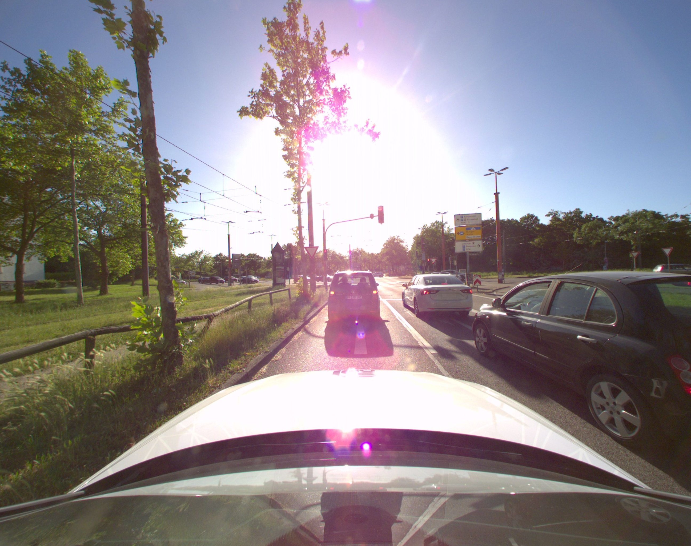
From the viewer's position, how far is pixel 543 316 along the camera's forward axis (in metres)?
3.19

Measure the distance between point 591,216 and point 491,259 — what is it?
2149cm

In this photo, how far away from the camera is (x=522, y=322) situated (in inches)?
140

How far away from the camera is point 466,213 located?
22.3 m

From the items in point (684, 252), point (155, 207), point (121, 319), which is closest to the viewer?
point (155, 207)

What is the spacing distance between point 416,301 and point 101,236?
33757 mm

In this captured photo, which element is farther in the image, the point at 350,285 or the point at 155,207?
the point at 350,285

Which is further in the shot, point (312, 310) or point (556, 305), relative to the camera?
point (312, 310)

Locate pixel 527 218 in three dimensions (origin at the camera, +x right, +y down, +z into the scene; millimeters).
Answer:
(45039, -13194, 65636)

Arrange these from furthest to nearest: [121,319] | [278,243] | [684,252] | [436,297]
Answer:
[684,252]
[278,243]
[121,319]
[436,297]

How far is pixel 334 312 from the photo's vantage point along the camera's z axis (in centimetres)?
807

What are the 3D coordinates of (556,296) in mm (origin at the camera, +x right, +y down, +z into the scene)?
(2612, 310, 3270)

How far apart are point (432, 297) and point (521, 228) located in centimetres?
6356

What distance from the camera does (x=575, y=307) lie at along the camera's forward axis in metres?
3.15

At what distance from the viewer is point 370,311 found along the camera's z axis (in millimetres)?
8061

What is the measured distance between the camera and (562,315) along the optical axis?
303 centimetres

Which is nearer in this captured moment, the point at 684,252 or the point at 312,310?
the point at 312,310

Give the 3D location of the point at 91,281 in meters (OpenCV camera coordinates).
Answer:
(-34.74, 1.34, 34.69)

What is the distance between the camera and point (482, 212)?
71.8ft

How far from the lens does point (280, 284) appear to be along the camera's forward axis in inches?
1191

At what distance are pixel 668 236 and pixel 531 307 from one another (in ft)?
239

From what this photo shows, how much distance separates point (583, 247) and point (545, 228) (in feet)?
28.8

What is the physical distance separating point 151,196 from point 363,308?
5.89m
